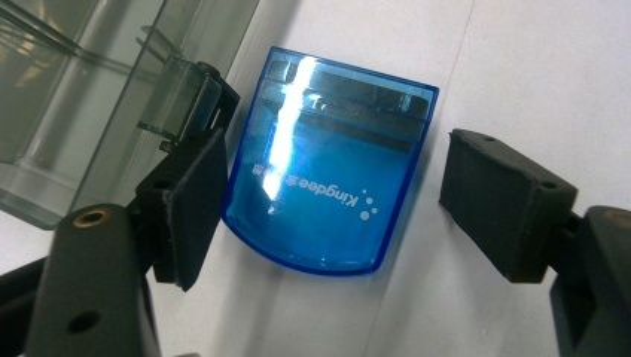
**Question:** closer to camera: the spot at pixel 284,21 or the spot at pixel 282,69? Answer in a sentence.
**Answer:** The nearer one is the spot at pixel 282,69.

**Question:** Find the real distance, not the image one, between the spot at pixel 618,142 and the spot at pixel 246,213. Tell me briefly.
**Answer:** Just about 0.116 m.

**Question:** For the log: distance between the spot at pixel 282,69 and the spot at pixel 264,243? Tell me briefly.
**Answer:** 0.050 m or so.

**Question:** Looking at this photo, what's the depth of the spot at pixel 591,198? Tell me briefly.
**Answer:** Maybe 0.098 m.

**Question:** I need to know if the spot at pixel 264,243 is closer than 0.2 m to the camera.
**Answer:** Yes

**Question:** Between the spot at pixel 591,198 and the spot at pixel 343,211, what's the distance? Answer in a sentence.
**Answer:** They're about 0.078 m apart.

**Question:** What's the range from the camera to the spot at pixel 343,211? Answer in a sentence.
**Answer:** I'd say 0.086 m.

